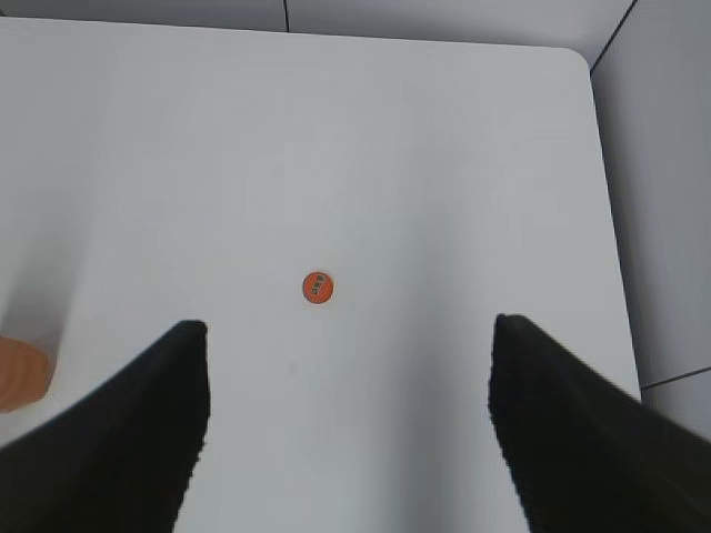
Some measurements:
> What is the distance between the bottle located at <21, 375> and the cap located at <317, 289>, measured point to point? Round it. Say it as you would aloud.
twenty-six centimetres
